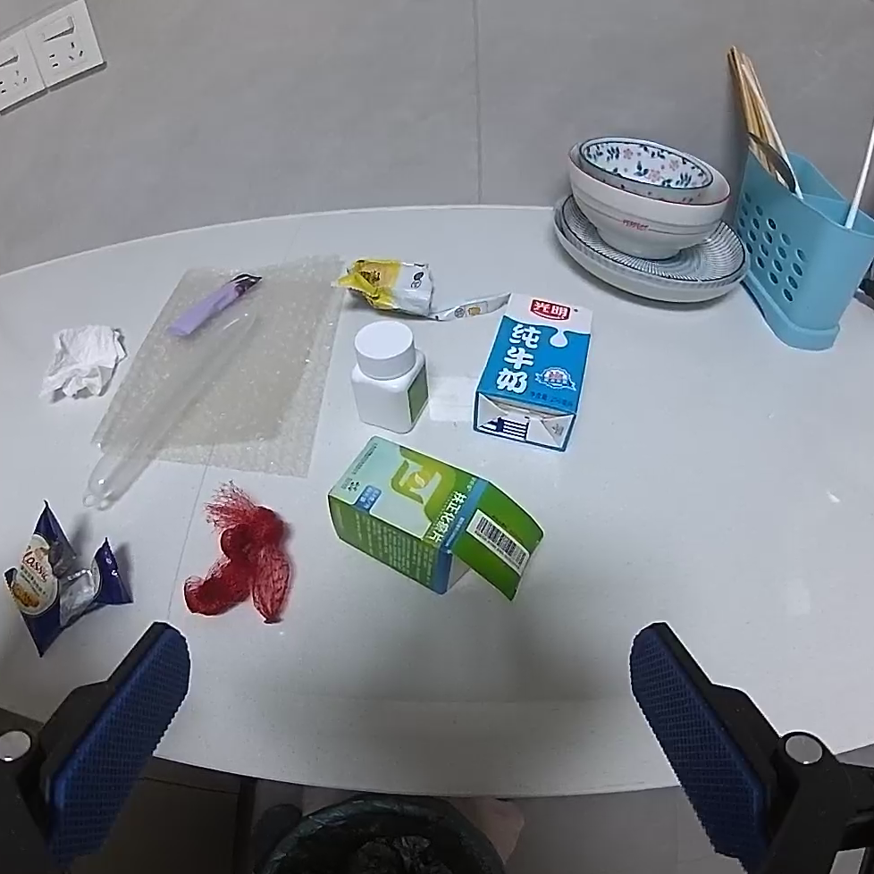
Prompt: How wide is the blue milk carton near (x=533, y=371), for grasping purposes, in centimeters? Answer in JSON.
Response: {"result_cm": 6.3}

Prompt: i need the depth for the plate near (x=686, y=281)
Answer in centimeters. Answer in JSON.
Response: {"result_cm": 38.6}

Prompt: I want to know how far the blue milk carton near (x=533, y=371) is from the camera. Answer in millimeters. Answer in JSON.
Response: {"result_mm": 337}

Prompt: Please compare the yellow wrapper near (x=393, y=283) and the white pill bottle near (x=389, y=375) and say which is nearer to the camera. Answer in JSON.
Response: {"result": "white pill bottle"}

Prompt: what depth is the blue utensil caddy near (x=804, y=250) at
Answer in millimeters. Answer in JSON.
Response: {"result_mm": 337}

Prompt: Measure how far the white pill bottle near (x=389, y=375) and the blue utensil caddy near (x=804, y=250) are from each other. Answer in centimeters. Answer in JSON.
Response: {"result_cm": 35.4}

